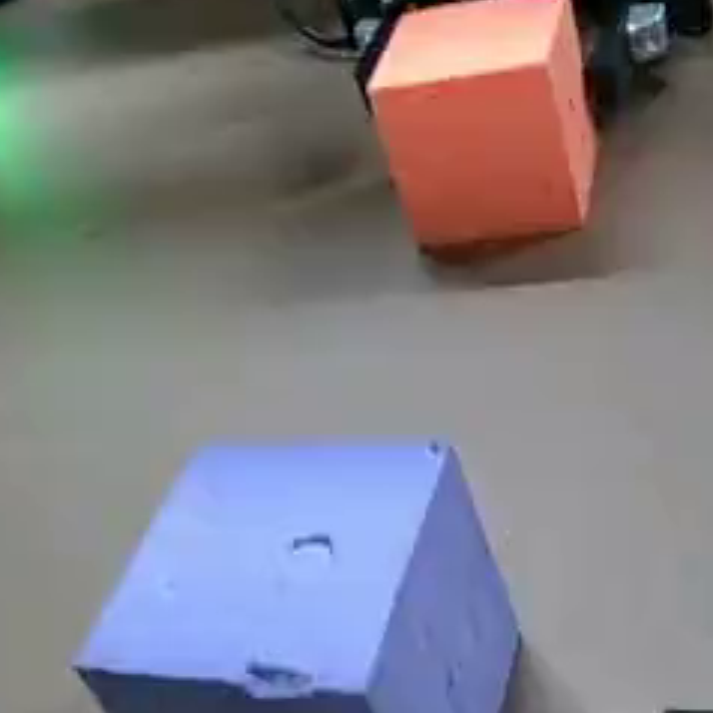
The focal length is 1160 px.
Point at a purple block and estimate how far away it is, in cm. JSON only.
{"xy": [301, 651], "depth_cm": 19.8}
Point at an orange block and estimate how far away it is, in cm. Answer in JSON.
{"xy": [480, 103], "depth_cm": 36.5}
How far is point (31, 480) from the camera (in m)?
0.363
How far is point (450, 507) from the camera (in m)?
0.228
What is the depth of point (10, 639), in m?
0.309
